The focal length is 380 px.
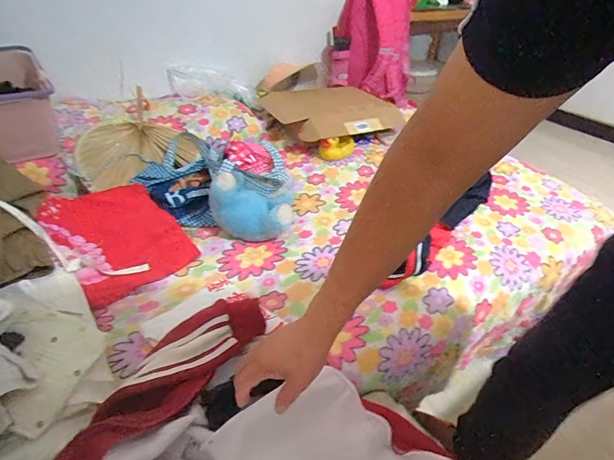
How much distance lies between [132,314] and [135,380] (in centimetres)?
21.4

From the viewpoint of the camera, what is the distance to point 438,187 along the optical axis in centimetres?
32.0

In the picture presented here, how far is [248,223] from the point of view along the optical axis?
85.1cm

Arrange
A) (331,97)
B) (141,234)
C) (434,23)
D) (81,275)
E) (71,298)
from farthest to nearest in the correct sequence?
(434,23) > (331,97) > (141,234) > (81,275) > (71,298)

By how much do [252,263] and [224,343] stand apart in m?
0.267

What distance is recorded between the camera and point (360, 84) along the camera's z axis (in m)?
1.465

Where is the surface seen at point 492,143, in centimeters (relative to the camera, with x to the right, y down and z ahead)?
(14.3, -6.7, 29.3)

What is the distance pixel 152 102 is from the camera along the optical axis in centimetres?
111.6

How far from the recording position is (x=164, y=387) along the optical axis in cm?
51.4

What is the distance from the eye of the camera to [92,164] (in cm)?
96.3

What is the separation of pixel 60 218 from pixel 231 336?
0.502m

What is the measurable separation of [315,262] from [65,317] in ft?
1.539

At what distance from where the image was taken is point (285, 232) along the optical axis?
2.950ft

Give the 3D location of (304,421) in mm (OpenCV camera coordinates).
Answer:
(-4, 265, 524)

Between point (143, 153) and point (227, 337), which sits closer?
point (227, 337)

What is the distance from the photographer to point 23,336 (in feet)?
1.742

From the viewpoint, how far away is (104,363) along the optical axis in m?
0.543

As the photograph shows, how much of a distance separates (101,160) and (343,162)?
68.2cm

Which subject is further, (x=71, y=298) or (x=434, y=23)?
(x=434, y=23)

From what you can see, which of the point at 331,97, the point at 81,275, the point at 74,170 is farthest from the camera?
the point at 331,97

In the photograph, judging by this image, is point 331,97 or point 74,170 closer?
point 74,170

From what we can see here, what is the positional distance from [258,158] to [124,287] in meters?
0.435

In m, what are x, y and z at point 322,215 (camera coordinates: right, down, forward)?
(0.039, -0.038, 0.972)
